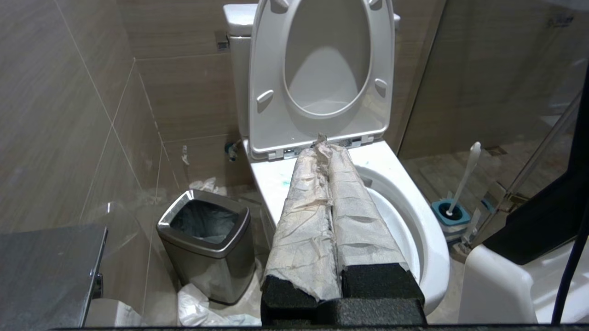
Measured from the camera, the farther of the point at 305,98 and the point at 190,125 is the point at 190,125.
The point at 260,17 sits 0.613 meters from the camera.
From the lens, the point at 492,184 is about 0.894 meters away.
The point at 216,260 and the point at 191,289 differ in depth, and the closer of them is the point at 216,260.
The point at 368,88 appears at a camera distance of 0.784 meters.
